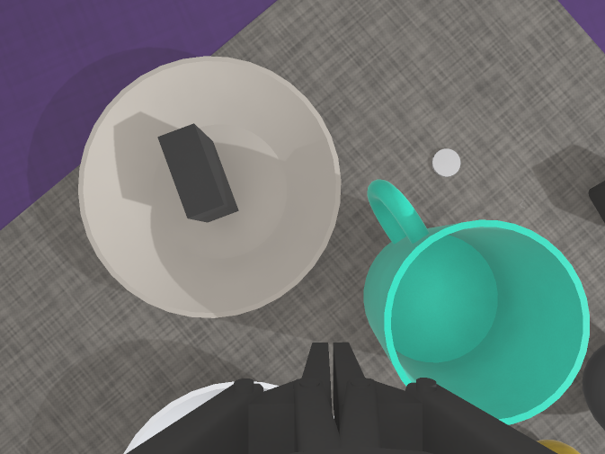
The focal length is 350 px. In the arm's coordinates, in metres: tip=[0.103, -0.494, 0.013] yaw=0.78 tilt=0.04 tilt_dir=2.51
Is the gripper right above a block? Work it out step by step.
Block: pixel (198, 173)
Where the gripper would land: (327, 311)
Error right in the image ≈ -0.072 m
Error up in the image ≈ 0.084 m
Image right, in the arm's axes = (cos(yaw), sin(yaw)) = (cos(0.78), sin(0.78)) = (0.711, 0.703)
Image up, in the arm's axes = (-sin(yaw), cos(yaw)) = (-0.703, 0.711)
Move = error right × image right + error up × image up = -0.072 × (0.711, 0.703) + 0.084 × (-0.703, 0.711) = (-0.110, 0.009) m
Goal = tip + move = (0.103, -0.494) + (-0.110, 0.009) = (-0.007, -0.485) m
Distance to move = √((-0.110)² + 0.009²) = 0.110 m
Lined up (within 0.02 m)? 0.110 ≥ 0.02, so no
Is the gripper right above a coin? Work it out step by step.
Coin: pixel (446, 163)
Where the gripper would land: (327, 311)
Error right in the image ≈ 0.079 m
Error up in the image ≈ 0.098 m
Image right, in the arm's axes = (cos(yaw), sin(yaw)) = (cos(0.78), sin(0.78)) = (0.711, 0.703)
Image up, in the arm's axes = (-sin(yaw), cos(yaw)) = (-0.703, 0.711)
Move = error right × image right + error up × image up = 0.079 × (0.711, 0.703) + 0.098 × (-0.703, 0.711) = (-0.013, 0.125) m
Goal = tip + move = (0.103, -0.494) + (-0.013, 0.125) = (0.090, -0.369) m
Distance to move = √((-0.013)² + 0.125²) = 0.126 m
Lined up (within 0.02 m)? 0.126 ≥ 0.02, so no
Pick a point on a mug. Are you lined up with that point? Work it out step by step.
Mug: pixel (475, 308)
Where the gripper would land: (327, 311)
Error right in the image ≈ 0.097 m
Error up in the image ≈ 0.003 m
Image right, in the arm's axes = (cos(yaw), sin(yaw)) = (cos(0.78), sin(0.78)) = (0.711, 0.703)
Image up, in the arm's axes = (-sin(yaw), cos(yaw)) = (-0.703, 0.711)
Move = error right × image right + error up × image up = 0.097 × (0.711, 0.703) + 0.003 × (-0.703, 0.711) = (0.067, 0.070) m
Goal = tip + move = (0.103, -0.494) + (0.067, 0.070) = (0.170, -0.424) m
Distance to move = √(0.067² + 0.070²) = 0.097 m
Lined up (within 0.02 m)? 0.097 ≥ 0.02, so no
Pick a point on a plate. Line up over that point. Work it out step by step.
Plate: pixel (259, 170)
Where the gripper would land: (327, 311)
Error right in the image ≈ -0.044 m
Error up in the image ≈ 0.092 m
Image right, in the arm's axes = (cos(yaw), sin(yaw)) = (cos(0.78), sin(0.78)) = (0.711, 0.703)
Image up, in the arm's axes = (-sin(yaw), cos(yaw)) = (-0.703, 0.711)
Move = error right × image right + error up × image up = -0.044 × (0.711, 0.703) + 0.092 × (-0.703, 0.711) = (-0.096, 0.034) m
Goal = tip + move = (0.103, -0.494) + (-0.096, 0.034) = (0.007, -0.460) m
Distance to move = √((-0.096)² + 0.034²) = 0.102 m
Lined up already (within 0.02 m)? 0.102 ≥ 0.02, so no
